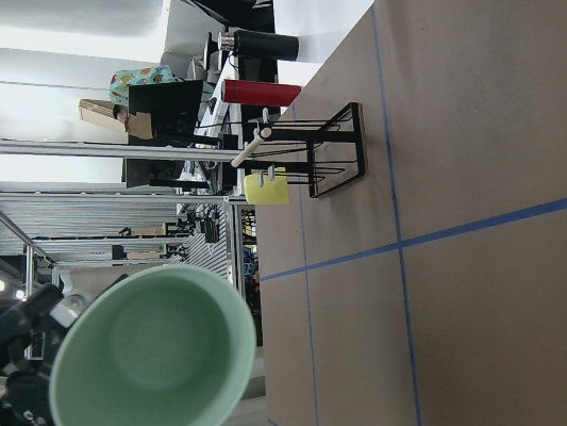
depth order the surface at (313, 183) vs the surface at (440, 26) - farther = The surface at (313, 183)
measured distance the surface at (313, 183) to the surface at (257, 233) = 20 in
the surface at (440, 26) / the surface at (519, 107) distance = 7 in
the surface at (445, 208) camera depth = 25 in
the surface at (266, 371) range from camera = 57 in
line length the surface at (266, 371) to the surface at (445, 208) = 38 in
the surface at (519, 107) range from camera = 20 in
